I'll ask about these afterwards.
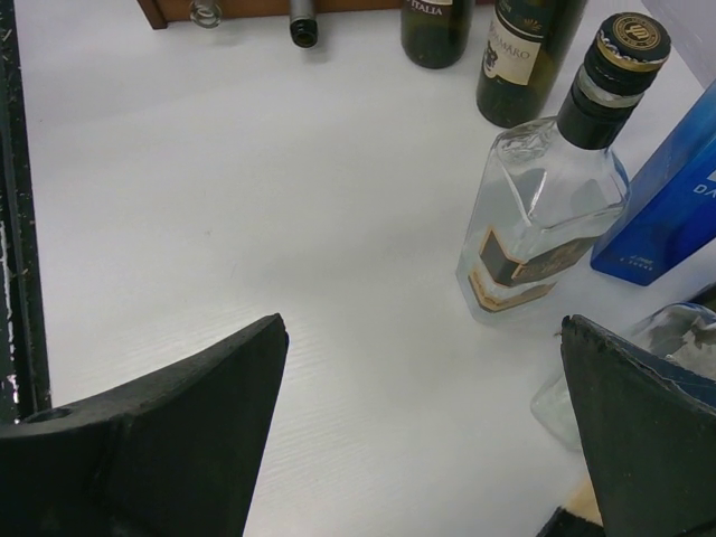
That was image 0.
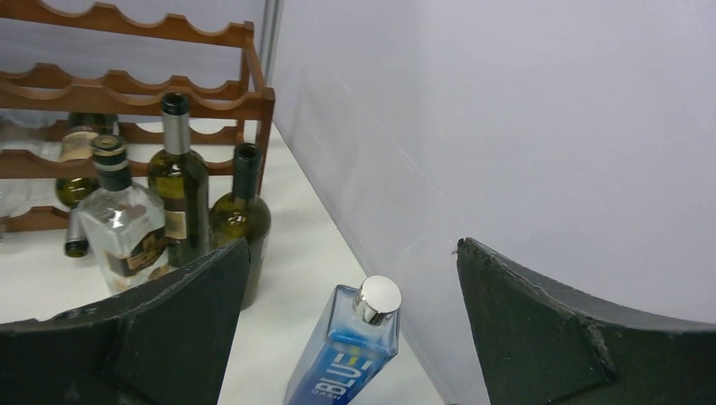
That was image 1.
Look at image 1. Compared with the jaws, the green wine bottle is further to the left in the image.
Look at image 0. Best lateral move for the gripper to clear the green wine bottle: left.
